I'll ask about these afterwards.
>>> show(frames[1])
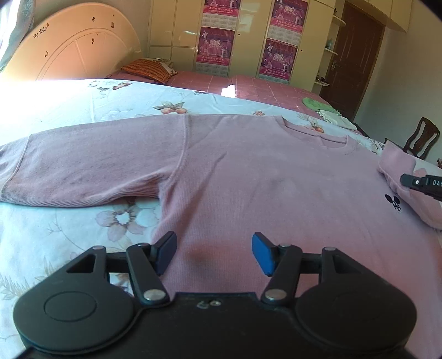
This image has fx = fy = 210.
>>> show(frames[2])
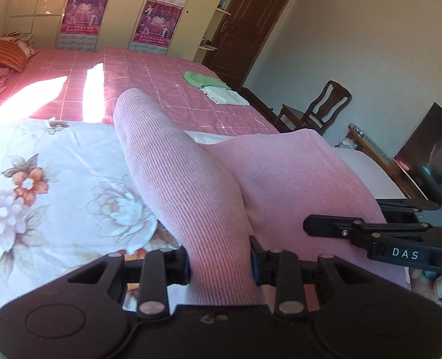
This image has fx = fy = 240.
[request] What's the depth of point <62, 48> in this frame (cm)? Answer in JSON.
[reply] {"estimate_cm": 151.6}
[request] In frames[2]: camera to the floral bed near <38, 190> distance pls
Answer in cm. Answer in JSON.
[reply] {"estimate_cm": 21.9}
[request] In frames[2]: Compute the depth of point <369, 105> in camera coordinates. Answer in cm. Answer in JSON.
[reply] {"estimate_cm": 201.3}
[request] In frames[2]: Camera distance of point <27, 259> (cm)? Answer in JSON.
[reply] {"estimate_cm": 16.3}
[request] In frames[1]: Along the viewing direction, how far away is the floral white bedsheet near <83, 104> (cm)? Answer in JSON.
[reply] {"estimate_cm": 32.3}
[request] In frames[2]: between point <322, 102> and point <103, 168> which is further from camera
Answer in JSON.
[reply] {"estimate": "point <322, 102>"}
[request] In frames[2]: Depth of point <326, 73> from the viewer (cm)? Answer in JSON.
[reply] {"estimate_cm": 238.7}
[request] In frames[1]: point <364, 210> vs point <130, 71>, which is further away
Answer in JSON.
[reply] {"estimate": "point <130, 71>"}
